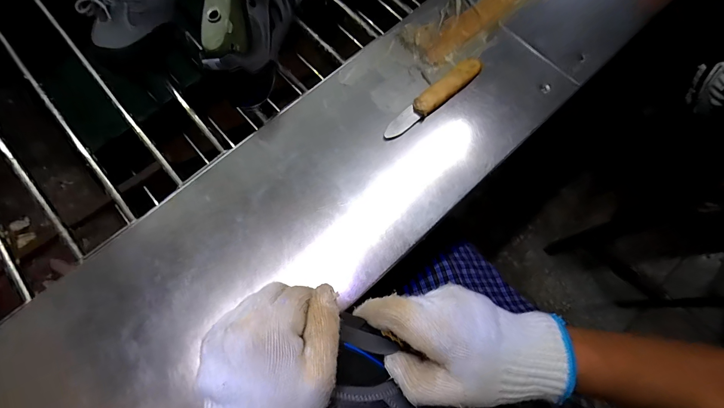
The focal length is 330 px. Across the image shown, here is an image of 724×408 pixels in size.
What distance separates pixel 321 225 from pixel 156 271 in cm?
18.8

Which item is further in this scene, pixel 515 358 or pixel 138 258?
pixel 138 258

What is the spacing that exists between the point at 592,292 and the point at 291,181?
110.4 centimetres

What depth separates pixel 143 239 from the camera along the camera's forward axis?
0.373 m

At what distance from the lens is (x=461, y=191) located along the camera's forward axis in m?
0.390

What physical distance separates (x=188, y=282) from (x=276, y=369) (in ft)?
0.659

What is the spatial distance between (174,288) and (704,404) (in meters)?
0.482

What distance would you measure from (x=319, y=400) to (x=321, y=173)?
0.243m

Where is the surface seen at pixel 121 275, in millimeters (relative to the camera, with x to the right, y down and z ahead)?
(-265, 78, 364)

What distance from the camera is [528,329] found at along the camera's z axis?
0.867 feet

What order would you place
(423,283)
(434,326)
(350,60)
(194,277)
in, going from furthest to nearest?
(423,283), (350,60), (194,277), (434,326)

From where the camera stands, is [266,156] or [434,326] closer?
[434,326]

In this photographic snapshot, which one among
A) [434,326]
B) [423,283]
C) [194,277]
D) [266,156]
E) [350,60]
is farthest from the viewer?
[423,283]

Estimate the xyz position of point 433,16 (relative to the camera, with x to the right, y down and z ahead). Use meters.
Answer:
(0.100, -0.263, 0.464)

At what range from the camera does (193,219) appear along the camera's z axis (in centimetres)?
38.3

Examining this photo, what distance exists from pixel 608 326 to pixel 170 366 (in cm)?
132.7

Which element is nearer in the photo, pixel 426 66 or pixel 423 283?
pixel 426 66

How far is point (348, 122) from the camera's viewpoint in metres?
0.415

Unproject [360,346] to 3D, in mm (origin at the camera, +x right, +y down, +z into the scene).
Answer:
(-1, 116, 270)

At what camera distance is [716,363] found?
0.249 meters

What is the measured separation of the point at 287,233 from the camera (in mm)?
377

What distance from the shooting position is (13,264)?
0.408m

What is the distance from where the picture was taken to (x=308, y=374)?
22.5 cm
